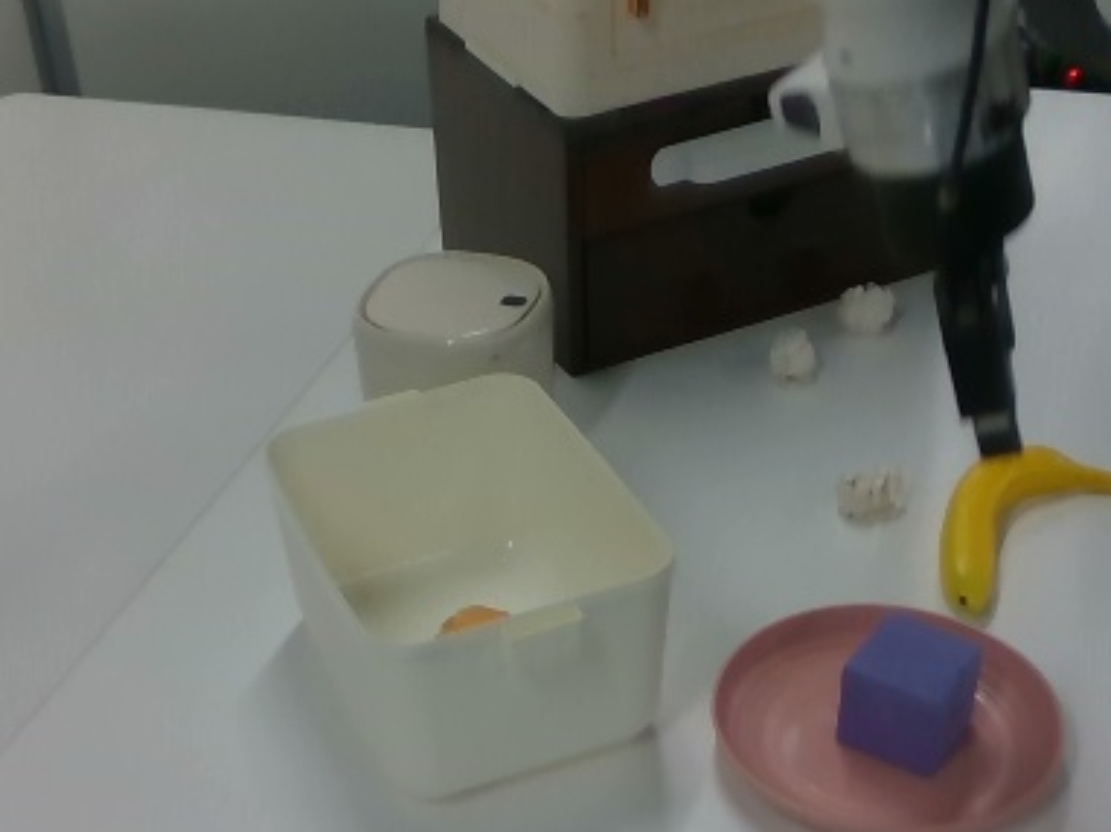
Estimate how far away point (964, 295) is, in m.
0.869
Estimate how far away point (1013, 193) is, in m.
0.848
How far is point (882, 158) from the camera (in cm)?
83.3
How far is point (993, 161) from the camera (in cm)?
83.8
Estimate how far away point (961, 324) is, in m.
0.850
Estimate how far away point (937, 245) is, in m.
0.859
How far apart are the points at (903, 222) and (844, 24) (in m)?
0.108
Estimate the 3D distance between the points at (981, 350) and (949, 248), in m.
0.052
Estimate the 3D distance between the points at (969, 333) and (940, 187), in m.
0.072
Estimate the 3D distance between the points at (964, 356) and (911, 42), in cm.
15.8
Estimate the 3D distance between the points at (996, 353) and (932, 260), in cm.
5.6
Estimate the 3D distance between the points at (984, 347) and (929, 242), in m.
0.057
